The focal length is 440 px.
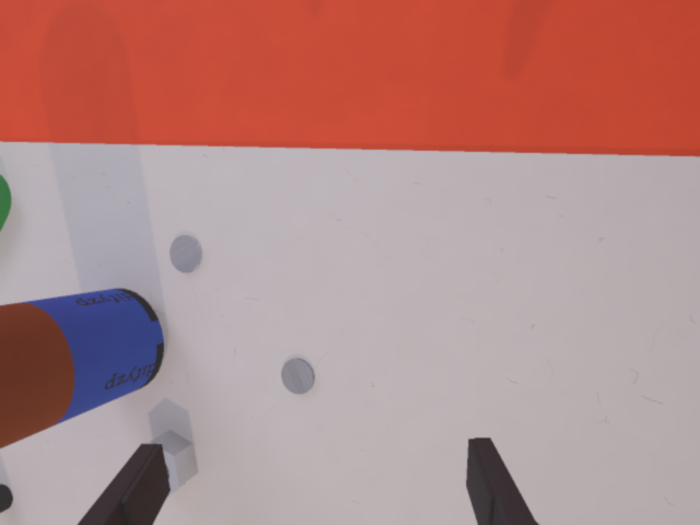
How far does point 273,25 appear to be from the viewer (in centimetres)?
23.9

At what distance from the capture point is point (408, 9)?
21.4 cm

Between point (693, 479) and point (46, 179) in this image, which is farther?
point (46, 179)

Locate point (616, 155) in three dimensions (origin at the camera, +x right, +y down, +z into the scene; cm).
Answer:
(11.3, -4.5, 18.7)

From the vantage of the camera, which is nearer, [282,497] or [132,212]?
[282,497]

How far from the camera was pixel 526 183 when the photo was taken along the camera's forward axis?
19.9cm

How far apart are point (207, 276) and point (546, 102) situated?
20.0 cm

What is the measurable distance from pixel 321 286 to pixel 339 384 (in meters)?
0.05

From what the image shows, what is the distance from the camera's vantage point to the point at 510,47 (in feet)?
0.66

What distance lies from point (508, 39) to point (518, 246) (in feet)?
0.31

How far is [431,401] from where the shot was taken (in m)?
0.22

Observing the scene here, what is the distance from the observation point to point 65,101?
0.29 m

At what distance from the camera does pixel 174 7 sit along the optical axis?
0.851ft

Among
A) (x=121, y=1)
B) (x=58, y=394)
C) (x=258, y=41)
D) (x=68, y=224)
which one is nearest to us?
(x=58, y=394)

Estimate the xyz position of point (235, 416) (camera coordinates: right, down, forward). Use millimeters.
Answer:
(-68, 91, 262)

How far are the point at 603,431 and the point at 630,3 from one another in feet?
0.60

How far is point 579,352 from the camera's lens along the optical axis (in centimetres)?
19.7
